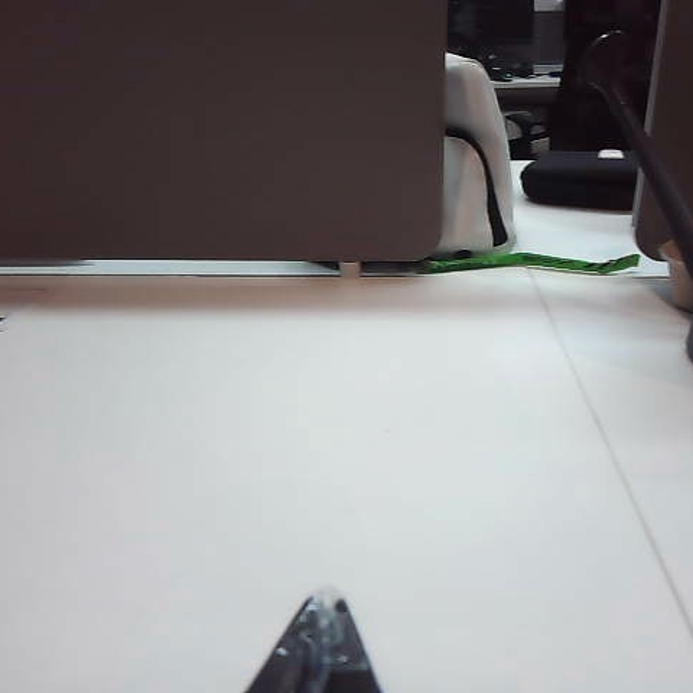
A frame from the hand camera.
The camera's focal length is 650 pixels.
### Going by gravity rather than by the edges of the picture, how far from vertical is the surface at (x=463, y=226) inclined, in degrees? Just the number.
6

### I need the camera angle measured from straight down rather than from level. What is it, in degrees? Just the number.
65

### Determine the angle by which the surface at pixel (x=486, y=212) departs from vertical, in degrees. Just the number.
9

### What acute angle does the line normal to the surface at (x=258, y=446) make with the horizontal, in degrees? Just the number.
90

